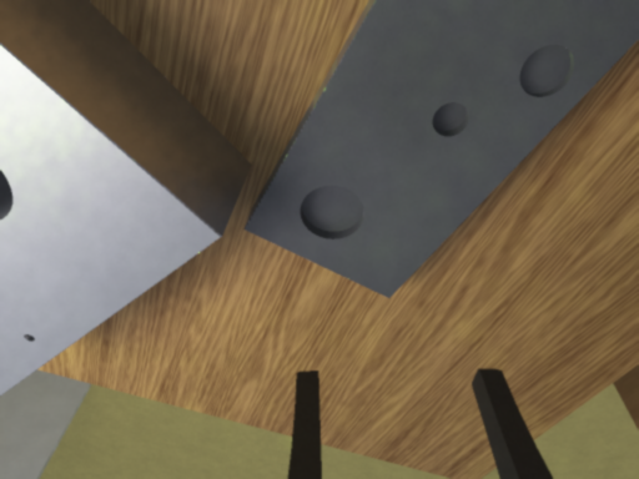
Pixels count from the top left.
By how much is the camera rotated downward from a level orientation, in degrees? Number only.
53
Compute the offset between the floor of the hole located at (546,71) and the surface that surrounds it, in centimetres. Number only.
0.4
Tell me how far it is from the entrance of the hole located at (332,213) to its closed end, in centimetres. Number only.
0.7
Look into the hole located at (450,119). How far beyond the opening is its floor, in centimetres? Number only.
0.6
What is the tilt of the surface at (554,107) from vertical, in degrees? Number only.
90
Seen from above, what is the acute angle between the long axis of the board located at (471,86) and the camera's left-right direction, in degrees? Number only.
61
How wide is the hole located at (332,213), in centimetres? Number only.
3.2
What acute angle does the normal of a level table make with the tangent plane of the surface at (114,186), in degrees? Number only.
90
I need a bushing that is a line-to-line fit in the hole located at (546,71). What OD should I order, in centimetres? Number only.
2.0
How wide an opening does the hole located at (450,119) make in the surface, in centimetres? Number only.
1.5
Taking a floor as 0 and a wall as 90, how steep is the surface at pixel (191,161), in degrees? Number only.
90
